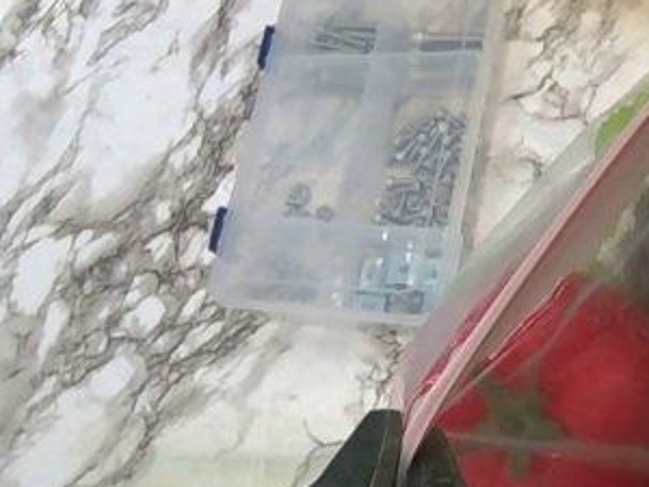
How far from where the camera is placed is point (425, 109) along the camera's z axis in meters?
0.51

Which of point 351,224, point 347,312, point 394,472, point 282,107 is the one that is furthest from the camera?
point 282,107

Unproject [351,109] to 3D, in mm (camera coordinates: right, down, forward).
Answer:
(18, -80, 526)

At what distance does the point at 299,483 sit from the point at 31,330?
8.84 inches

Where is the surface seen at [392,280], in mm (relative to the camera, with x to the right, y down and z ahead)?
(37, 20, 459)

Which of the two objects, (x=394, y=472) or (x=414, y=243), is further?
(x=414, y=243)

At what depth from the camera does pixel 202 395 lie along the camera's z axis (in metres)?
0.50

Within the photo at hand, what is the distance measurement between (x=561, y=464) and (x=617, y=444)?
0.053 feet

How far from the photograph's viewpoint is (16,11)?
70.3cm

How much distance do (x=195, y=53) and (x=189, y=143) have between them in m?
0.07

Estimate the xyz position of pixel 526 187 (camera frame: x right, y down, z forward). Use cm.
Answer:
(11.2, -3.1, 46.6)

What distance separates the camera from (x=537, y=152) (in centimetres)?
47.1

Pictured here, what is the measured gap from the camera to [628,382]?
0.19 meters

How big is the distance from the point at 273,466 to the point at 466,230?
169 mm

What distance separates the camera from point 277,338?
0.50 meters

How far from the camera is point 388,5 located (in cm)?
51.8

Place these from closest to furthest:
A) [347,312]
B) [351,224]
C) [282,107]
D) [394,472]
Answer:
[394,472] → [347,312] → [351,224] → [282,107]

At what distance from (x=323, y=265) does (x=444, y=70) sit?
0.14m

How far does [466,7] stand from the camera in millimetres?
498

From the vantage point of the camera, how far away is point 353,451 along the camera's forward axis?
12.1 cm

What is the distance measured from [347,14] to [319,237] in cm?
14.2

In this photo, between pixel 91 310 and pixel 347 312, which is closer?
pixel 347 312
